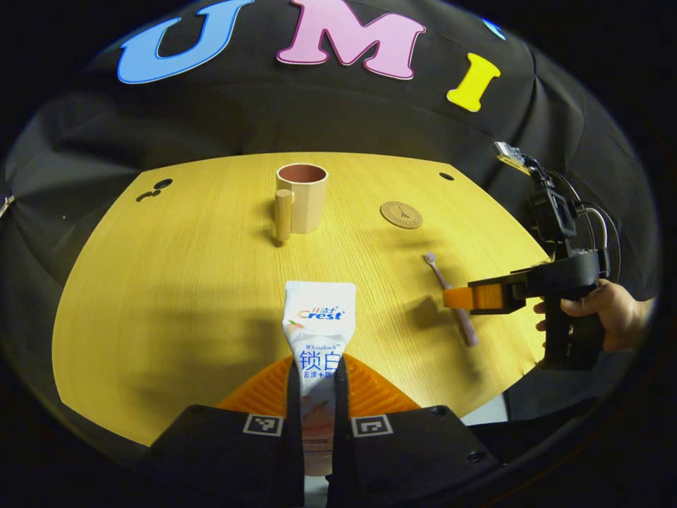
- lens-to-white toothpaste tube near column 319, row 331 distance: 12.8 centimetres.
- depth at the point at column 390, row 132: 57.3 centimetres.
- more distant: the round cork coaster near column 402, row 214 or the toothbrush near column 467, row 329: The round cork coaster.
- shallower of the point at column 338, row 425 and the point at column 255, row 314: The point at column 338, row 425.
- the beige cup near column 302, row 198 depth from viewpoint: 29.6 centimetres.
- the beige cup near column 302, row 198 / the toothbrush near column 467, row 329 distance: 30.3 centimetres.
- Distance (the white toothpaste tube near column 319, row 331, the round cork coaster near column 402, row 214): 35.8 centimetres.
